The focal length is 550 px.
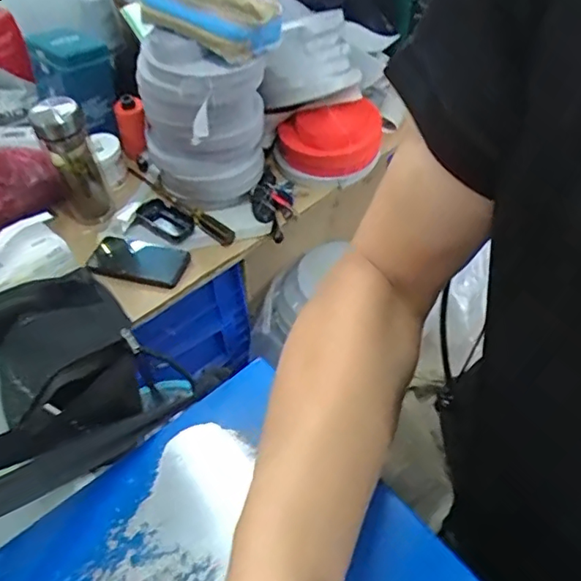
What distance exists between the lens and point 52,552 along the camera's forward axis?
346 mm

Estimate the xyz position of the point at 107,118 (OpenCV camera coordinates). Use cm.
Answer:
(-39.9, -37.5, 120.5)

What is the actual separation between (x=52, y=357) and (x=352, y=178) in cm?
69.0

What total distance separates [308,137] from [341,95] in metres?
0.106

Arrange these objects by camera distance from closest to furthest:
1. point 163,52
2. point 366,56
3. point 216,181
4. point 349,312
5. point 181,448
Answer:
point 349,312 < point 181,448 < point 163,52 < point 216,181 < point 366,56

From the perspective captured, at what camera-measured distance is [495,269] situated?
29.9 centimetres

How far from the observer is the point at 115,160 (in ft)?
3.445

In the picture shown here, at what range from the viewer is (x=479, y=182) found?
28.6 centimetres

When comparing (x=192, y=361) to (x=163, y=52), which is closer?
(x=163, y=52)

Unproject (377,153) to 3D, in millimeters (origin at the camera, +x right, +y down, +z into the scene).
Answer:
(168, -263, 1064)

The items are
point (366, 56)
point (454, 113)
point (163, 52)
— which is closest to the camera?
point (454, 113)

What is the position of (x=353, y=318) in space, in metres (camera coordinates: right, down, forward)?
(0.038, 0.017, 0.330)

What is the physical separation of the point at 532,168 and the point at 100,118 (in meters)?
1.080

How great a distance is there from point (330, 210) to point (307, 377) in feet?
2.864

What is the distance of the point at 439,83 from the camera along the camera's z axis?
0.294 metres

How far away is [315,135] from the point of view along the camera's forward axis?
99.3 cm

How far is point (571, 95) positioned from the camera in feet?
0.746

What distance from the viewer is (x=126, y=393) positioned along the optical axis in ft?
1.506

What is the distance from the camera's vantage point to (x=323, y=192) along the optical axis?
1.018m

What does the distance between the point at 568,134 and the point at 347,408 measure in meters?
0.167

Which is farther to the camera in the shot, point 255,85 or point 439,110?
point 255,85

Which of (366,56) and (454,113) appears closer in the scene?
(454,113)

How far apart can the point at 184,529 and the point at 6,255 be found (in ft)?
2.126
